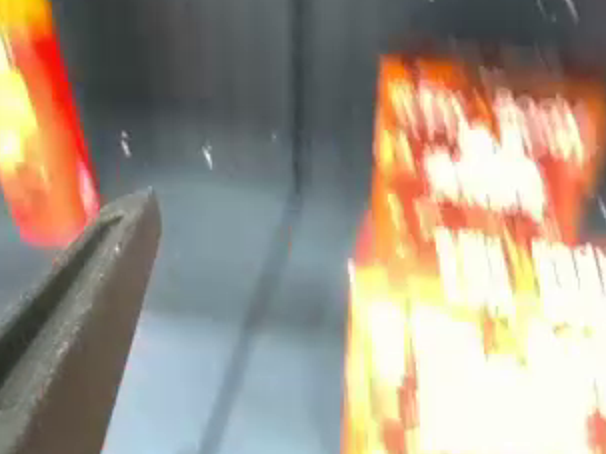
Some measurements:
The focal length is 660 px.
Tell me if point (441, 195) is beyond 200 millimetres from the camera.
yes
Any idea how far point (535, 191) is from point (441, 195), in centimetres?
around 6.2 centimetres
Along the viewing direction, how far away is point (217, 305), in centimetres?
around 46.3 centimetres
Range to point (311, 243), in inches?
around 20.0 inches
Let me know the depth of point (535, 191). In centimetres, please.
around 41.2 centimetres
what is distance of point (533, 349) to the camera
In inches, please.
around 10.3 inches
